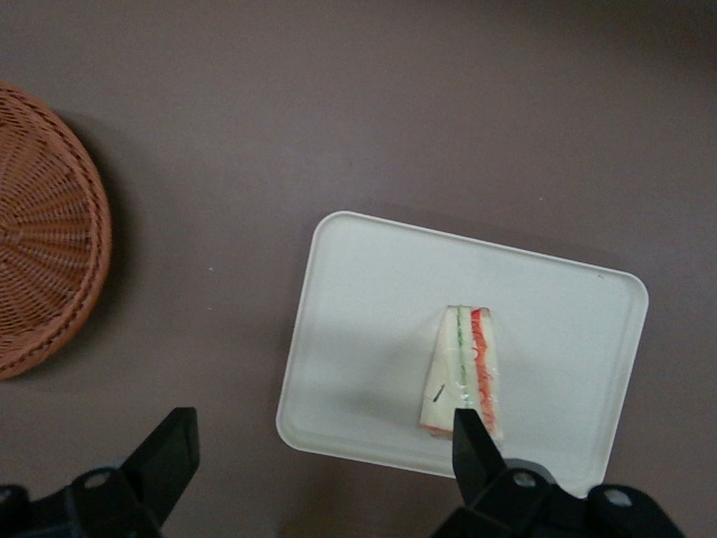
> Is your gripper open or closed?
Your gripper is open, with its two fingers spread apart.
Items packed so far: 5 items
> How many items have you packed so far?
You have packed 5 items so far.
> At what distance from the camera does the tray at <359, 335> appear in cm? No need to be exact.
approx. 48 cm
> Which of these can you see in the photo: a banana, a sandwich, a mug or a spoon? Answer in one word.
Sandwich
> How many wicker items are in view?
There is one wicker item in view.
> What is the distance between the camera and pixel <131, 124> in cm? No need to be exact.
approx. 45 cm
